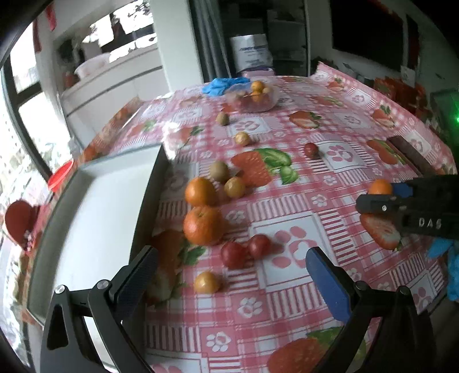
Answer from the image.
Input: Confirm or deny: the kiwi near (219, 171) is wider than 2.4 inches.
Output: No
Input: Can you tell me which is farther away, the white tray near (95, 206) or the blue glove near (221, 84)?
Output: The blue glove
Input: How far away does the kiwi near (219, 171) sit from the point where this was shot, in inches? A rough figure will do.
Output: Approximately 8 inches
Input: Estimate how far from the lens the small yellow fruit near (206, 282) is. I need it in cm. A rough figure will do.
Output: Approximately 13 centimeters
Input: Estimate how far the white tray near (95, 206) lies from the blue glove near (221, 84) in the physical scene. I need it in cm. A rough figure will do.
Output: Approximately 49 centimeters
